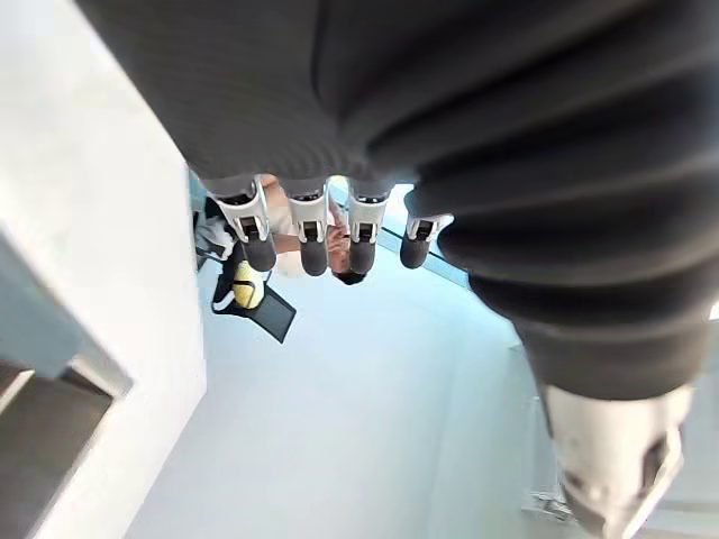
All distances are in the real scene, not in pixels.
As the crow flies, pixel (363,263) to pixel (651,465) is 0.162 metres.
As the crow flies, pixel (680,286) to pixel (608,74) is 0.063 metres.
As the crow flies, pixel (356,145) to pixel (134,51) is 0.044 metres.
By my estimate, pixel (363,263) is 0.198 metres from the camera.
